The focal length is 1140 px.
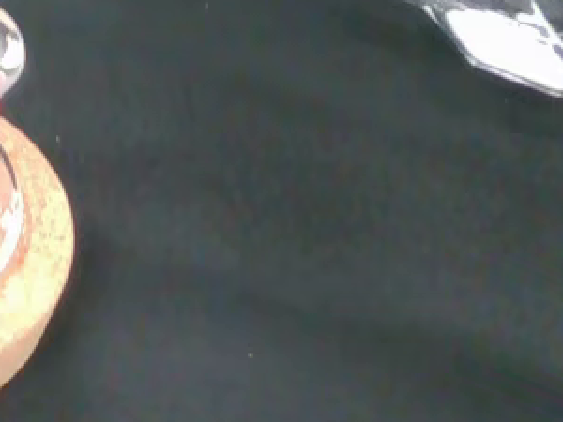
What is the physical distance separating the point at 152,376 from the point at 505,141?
164 millimetres

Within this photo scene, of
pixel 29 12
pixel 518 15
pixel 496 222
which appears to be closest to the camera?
pixel 29 12

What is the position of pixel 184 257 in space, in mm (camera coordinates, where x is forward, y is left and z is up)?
(321, 27, -13)

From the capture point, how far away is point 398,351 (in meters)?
0.333

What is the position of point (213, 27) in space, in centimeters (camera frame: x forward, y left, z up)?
(37.3, 2.2, 6.0)

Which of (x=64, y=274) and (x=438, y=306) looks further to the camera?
(x=438, y=306)

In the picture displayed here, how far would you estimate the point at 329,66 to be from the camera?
1.261ft

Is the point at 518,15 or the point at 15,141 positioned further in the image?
the point at 518,15

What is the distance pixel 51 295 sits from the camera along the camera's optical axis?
265 millimetres

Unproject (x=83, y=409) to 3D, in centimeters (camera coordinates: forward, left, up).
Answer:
(28.4, 5.0, -5.0)

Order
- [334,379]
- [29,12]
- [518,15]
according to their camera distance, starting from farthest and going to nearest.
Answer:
[518,15]
[29,12]
[334,379]

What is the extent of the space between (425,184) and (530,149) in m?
0.050

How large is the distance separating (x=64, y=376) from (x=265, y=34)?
0.146 meters

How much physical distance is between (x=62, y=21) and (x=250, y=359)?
121 mm

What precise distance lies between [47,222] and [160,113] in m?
0.080

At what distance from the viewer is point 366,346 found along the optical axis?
33.0cm

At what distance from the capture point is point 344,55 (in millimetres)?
390

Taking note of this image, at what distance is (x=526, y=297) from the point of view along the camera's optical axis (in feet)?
1.196

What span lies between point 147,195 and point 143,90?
0.038m

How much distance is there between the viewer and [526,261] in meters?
0.372

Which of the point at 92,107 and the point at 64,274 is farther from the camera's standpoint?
the point at 92,107

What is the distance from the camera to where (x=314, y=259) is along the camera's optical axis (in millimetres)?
339

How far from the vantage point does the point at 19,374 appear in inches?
11.12
